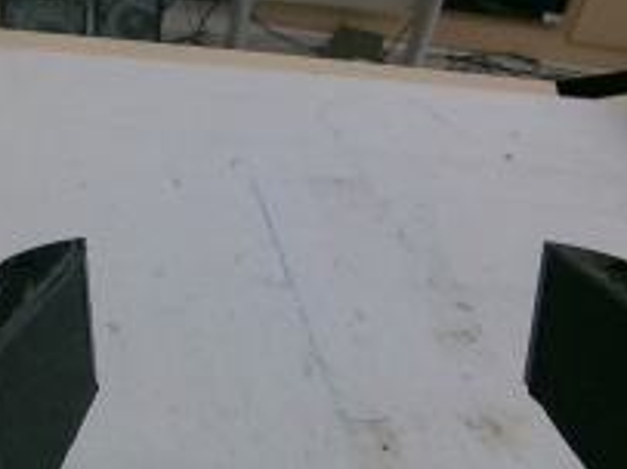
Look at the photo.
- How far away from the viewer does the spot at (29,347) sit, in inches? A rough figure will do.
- Roughly 3 in.
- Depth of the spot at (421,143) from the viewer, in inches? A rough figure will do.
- Somewhere near 14 in.
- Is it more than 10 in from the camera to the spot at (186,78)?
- Yes.
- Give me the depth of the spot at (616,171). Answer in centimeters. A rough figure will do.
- The camera is 38 cm from the spot at (616,171).
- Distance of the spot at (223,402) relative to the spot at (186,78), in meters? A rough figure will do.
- roughly 0.24 m
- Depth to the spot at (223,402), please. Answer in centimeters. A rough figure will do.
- Maybe 19 cm.
